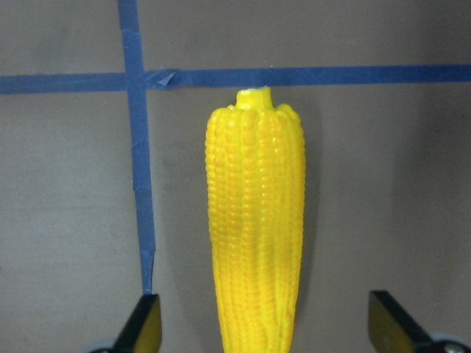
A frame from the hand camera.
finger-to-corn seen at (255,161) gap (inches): 2.6
